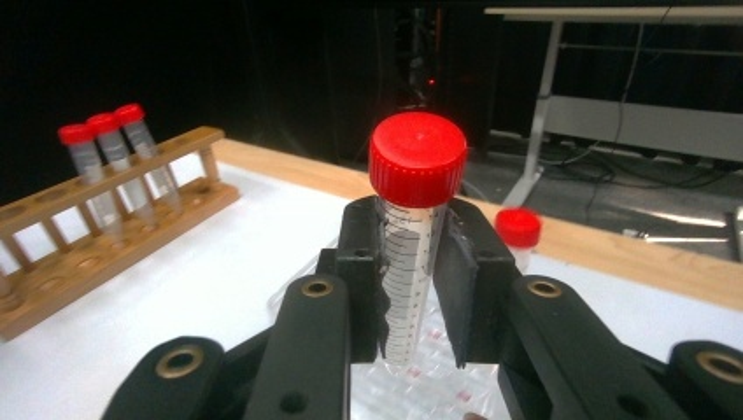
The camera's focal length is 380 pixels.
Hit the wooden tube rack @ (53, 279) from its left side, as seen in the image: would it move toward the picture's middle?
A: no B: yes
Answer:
B
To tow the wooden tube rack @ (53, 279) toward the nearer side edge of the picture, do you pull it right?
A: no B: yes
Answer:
A
